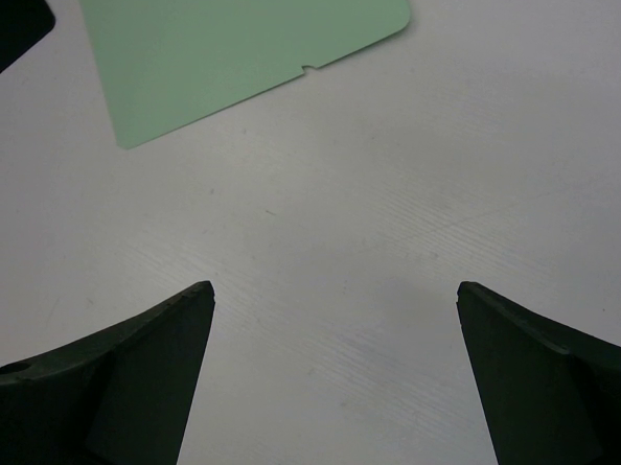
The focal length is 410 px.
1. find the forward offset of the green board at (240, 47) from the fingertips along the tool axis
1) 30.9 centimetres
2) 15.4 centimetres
1)
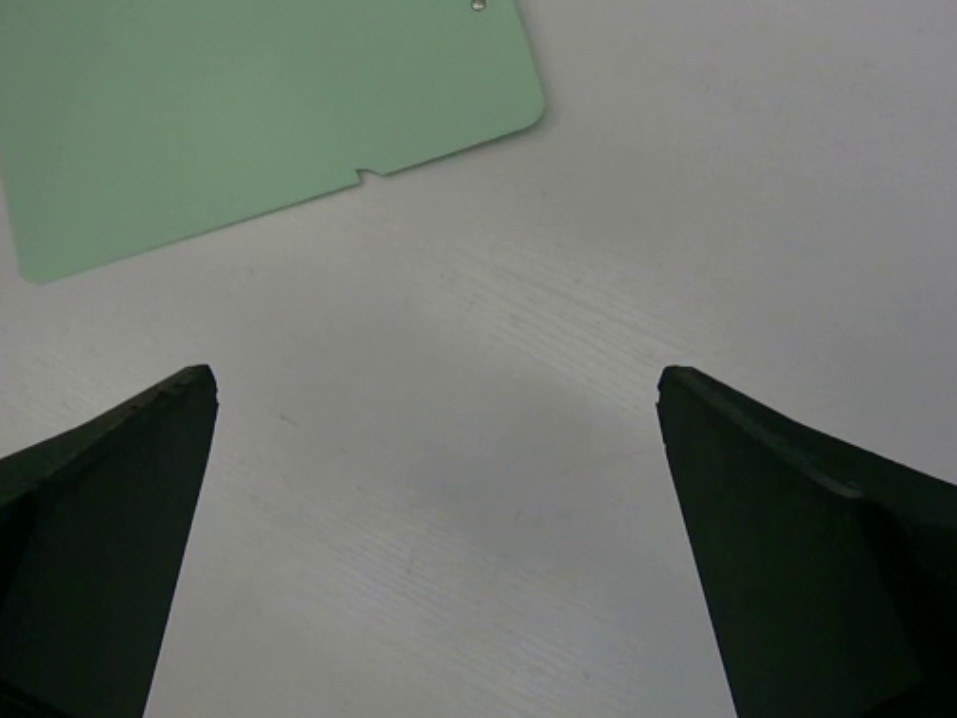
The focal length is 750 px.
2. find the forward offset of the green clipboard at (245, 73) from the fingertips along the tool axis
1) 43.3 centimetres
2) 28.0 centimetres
2)
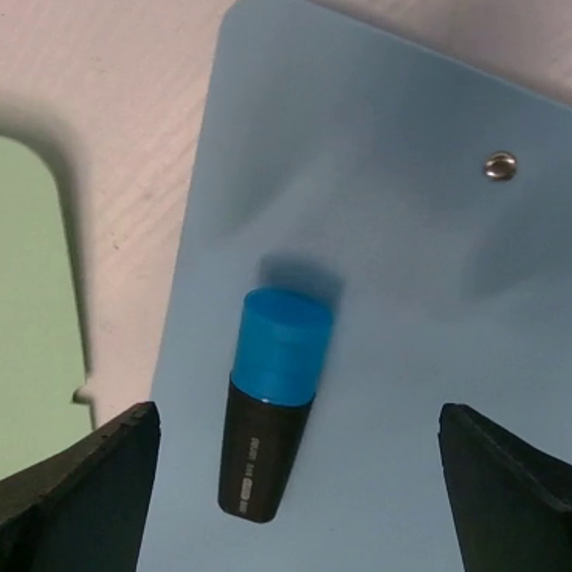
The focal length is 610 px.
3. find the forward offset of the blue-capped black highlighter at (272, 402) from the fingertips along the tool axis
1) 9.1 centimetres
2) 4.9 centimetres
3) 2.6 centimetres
3)
